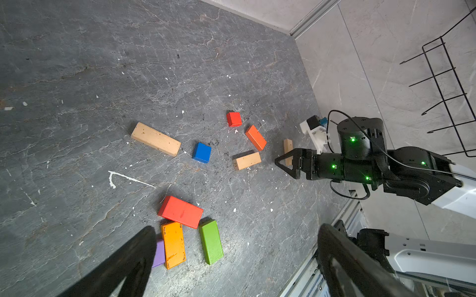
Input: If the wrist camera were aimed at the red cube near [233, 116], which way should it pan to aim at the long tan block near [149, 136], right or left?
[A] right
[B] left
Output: B
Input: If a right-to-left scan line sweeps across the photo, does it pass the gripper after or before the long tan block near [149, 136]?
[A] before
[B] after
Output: A
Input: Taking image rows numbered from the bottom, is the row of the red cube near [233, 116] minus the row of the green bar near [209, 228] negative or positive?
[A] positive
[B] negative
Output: A
